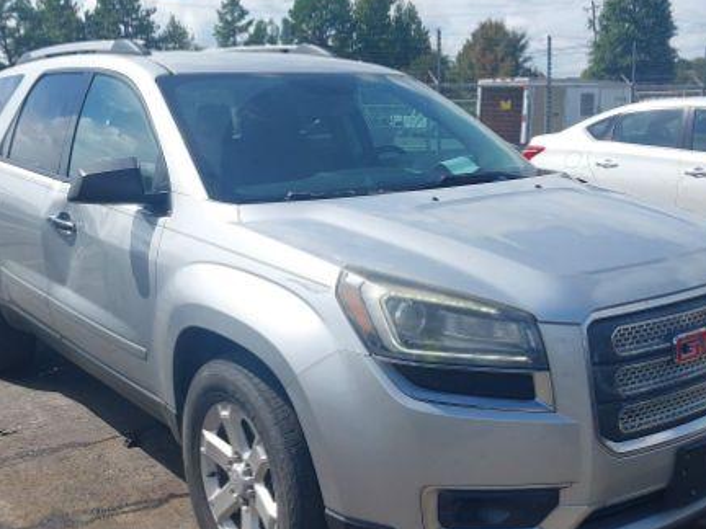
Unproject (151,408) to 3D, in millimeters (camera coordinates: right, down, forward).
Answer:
(-827, 593, 3786)

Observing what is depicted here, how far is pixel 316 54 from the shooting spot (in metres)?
4.91

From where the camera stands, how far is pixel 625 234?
3.13 metres

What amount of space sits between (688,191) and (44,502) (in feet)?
22.6

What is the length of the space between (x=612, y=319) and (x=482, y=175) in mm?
1452

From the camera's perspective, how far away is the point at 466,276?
8.92 ft

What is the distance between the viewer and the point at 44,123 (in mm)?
4841

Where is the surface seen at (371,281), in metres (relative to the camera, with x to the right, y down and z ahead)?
(0.05, 0.05, 2.70)

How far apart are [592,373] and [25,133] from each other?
3.61 m

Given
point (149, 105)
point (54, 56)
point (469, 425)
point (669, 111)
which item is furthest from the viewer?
point (669, 111)

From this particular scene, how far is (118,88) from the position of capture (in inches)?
164

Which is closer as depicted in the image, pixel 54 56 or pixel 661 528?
pixel 661 528

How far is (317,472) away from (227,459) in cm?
54

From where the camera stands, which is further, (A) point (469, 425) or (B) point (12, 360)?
(B) point (12, 360)

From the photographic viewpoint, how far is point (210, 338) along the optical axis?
3.28 m

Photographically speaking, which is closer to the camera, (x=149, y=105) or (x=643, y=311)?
(x=643, y=311)

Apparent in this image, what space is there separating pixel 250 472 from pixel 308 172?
49.5 inches

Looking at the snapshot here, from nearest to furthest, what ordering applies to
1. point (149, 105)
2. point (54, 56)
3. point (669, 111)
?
point (149, 105)
point (54, 56)
point (669, 111)

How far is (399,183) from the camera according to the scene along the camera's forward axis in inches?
148

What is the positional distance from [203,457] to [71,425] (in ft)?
6.19

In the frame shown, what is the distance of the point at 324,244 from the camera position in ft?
9.72

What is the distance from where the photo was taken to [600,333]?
262 centimetres

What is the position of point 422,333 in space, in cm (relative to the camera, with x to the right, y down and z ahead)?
(20, 20, 261)
